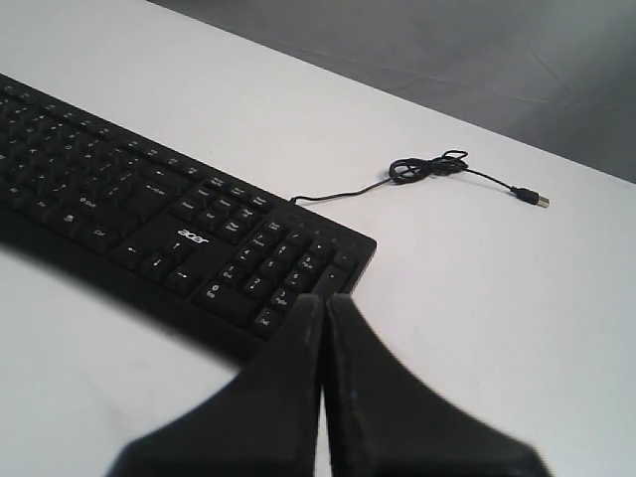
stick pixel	No stick in view
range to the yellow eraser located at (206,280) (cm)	Yellow eraser not found
the keyboard located at (149,208) depth from viewpoint (cm)	34.8
